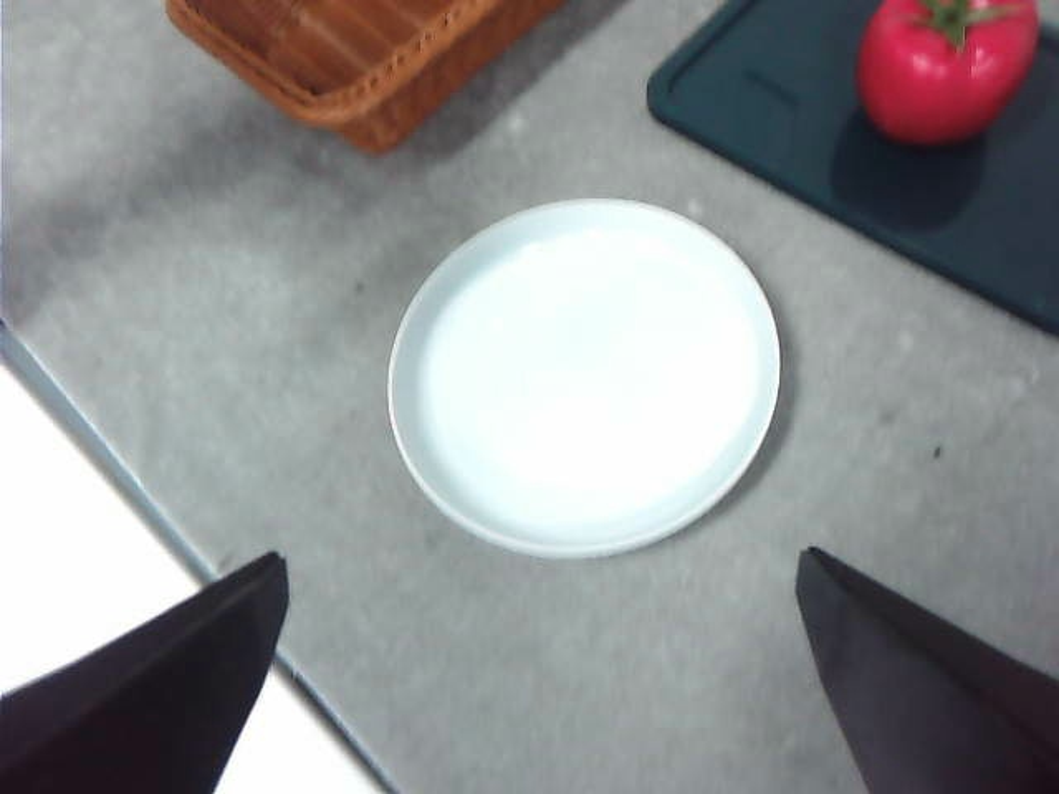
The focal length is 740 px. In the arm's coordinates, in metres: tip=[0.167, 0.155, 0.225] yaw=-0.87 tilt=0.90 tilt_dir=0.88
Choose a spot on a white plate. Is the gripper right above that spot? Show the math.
White plate: pixel (586, 359)
Where the gripper would land: (654, 716)
Error right in the image ≈ -0.021 m
Error up in the image ≈ 0.161 m
Image right, in the arm's axes = (cos(yaw), sin(yaw)) = (cos(-0.87), sin(-0.87)) = (0.645, -0.764)
Image up, in the arm's axes = (-sin(yaw), cos(yaw)) = (0.764, 0.645)
Move = error right × image right + error up × image up = -0.021 × (0.645, -0.764) + 0.161 × (0.764, 0.645) = (0.109, 0.120) m
New position = tip + move = (0.167, 0.155) + (0.109, 0.120) = (0.276, 0.275) m
Distance to move = √(0.109² + 0.120²) = 0.162 m
Lined up (within 0.02 m)? 0.162 ≥ 0.02, so no
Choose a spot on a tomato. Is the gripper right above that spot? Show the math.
Tomato: pixel (943, 65)
Where the gripper would land: (654, 716)
Error right in the image ≈ 0.152 m
Error up in the image ≈ 0.259 m
Image right, in the arm's axes = (cos(yaw), sin(yaw)) = (cos(-0.87), sin(-0.87)) = (0.645, -0.764)
Image up, in the arm's axes = (-sin(yaw), cos(yaw)) = (0.764, 0.645)
Move = error right × image right + error up × image up = 0.152 × (0.645, -0.764) + 0.259 × (0.764, 0.645) = (0.296, 0.051) m
New position = tip + move = (0.167, 0.155) + (0.296, 0.051) = (0.463, 0.206) m
Distance to move = √(0.296² + 0.051²) = 0.300 m
Lined up (within 0.02 m)? 0.300 ≥ 0.02, so no
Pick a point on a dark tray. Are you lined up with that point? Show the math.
Dark tray: pixel (758, 86)
Where the gripper would land: (654, 716)
Error right in the image ≈ 0.081 m
Error up in the image ≈ 0.325 m
Image right, in the arm's axes = (cos(yaw), sin(yaw)) = (cos(-0.87), sin(-0.87)) = (0.645, -0.764)
Image up, in the arm's axes = (-sin(yaw), cos(yaw)) = (0.764, 0.645)
Move = error right × image right + error up × image up = 0.081 × (0.645, -0.764) + 0.325 × (0.764, 0.645) = (0.301, 0.148) m
New position = tip + move = (0.167, 0.155) + (0.301, 0.148) = (0.468, 0.303) m
Distance to move = √(0.301² + 0.148²) = 0.335 m
Lined up (within 0.02 m)? 0.335 ≥ 0.02, so no
